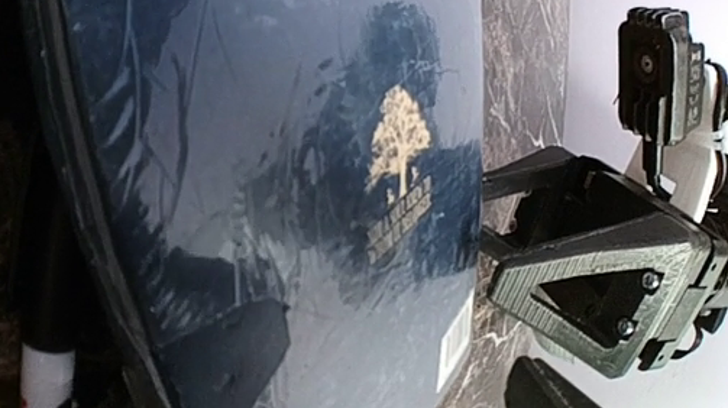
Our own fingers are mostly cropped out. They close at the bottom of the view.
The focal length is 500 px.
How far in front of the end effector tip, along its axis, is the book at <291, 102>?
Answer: approx. 8 mm
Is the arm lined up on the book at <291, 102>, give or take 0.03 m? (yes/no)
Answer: no
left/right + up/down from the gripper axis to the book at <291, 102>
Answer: 7 mm left; 60 mm up
